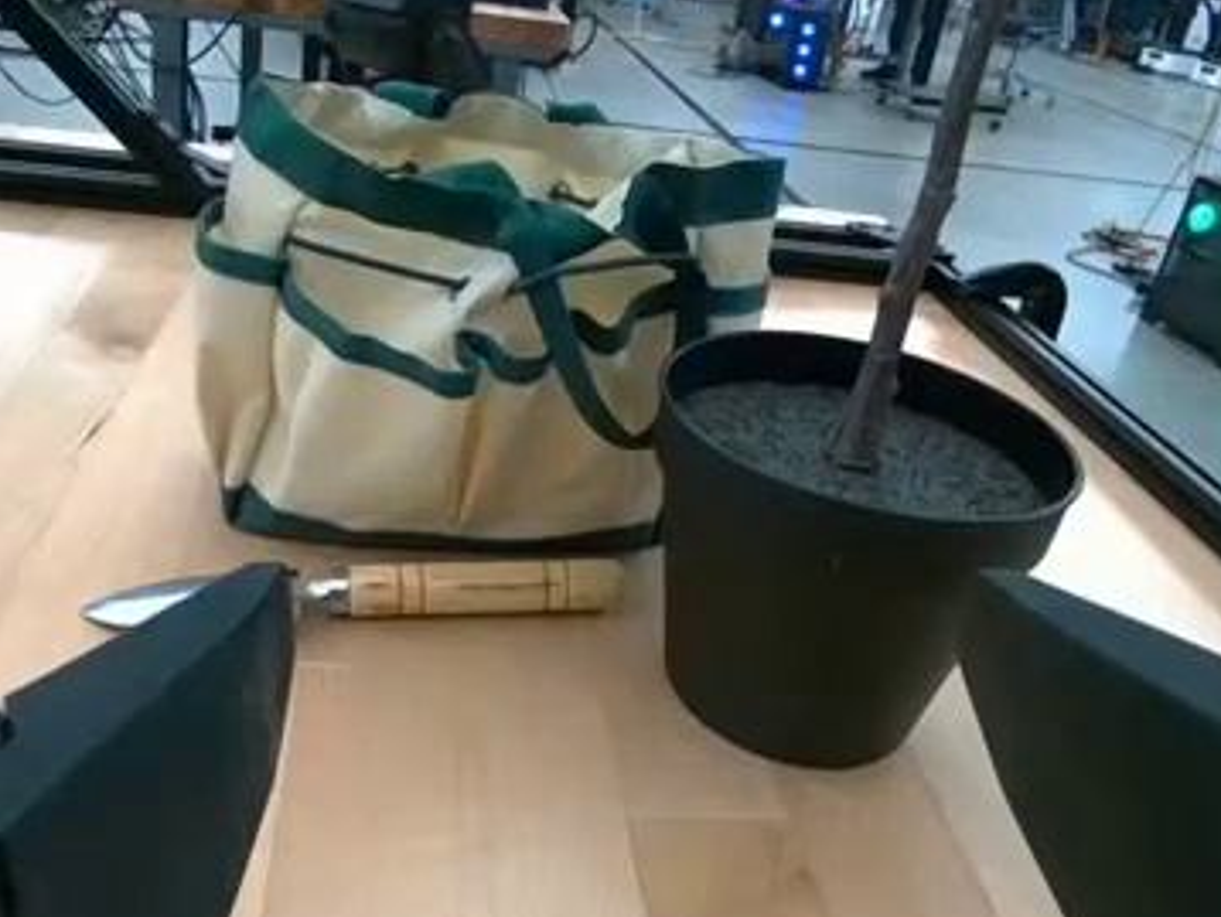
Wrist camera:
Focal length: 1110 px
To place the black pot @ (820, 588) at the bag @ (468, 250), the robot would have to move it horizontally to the left in the image.
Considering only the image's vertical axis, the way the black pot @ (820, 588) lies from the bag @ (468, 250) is down.
